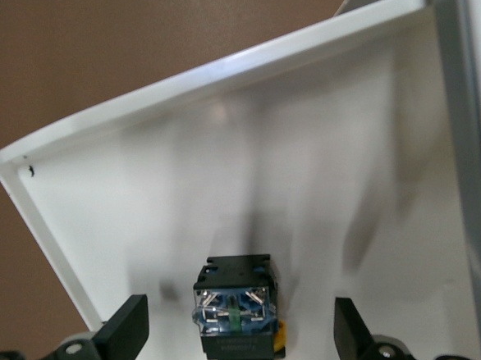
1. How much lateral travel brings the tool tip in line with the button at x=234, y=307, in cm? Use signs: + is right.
-0.3
